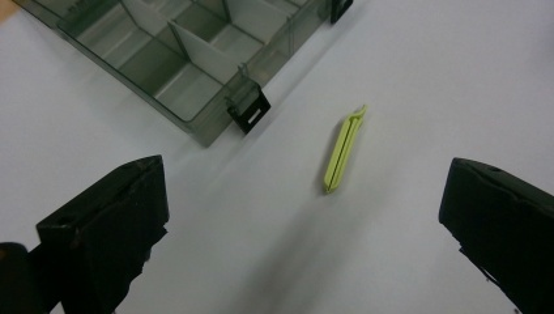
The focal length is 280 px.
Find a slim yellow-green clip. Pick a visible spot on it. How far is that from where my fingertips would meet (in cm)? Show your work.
Where the fingertips would meet: pixel (301, 176), depth ≈ 11.4 cm
Slim yellow-green clip: pixel (354, 119), depth ≈ 18.9 cm
Forward = object depth − fingertip depth = 18.9 − 11.4 = 7.5 cm
Right of the fingertips ≈ 4.2 cm
Down from the fingertips ≈ -3.2 cm
Straight-line distance = √(forward² + right² + down²) = √(7.5² + 4.2² + (-3.2)²) = 9.2 cm
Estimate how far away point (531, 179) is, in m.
0.185
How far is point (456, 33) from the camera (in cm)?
22.4
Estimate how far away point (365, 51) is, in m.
0.221
